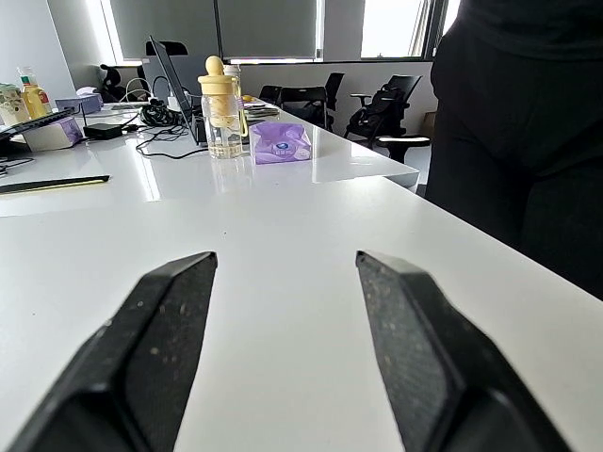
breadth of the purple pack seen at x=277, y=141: 83 millimeters.
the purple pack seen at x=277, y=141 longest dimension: 120 millimeters.
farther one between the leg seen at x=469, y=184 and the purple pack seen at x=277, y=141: The purple pack.
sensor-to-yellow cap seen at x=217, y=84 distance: 555 millimeters.
